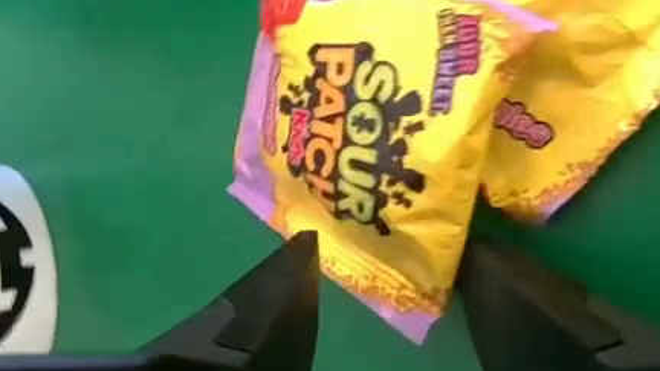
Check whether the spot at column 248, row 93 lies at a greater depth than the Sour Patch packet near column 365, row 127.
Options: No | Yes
Yes
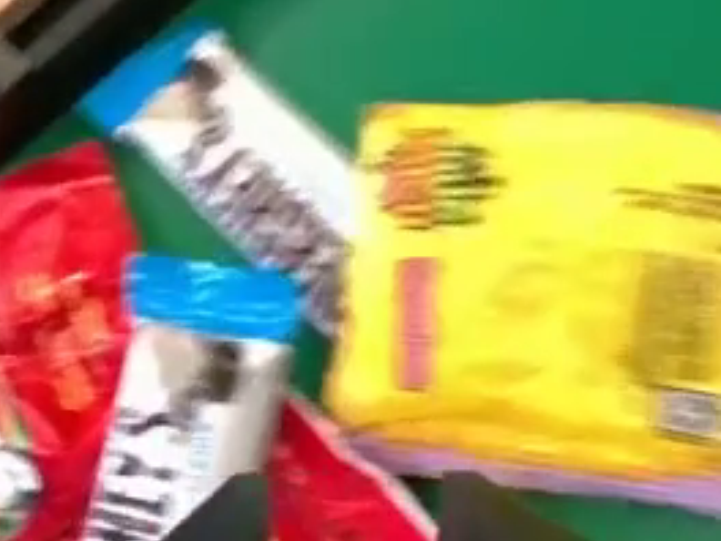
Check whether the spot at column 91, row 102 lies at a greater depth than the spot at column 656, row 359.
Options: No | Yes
Yes
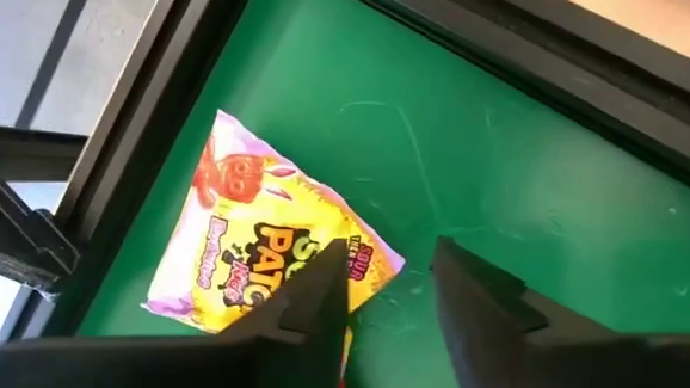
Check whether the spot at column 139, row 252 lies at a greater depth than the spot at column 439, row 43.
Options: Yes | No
Yes
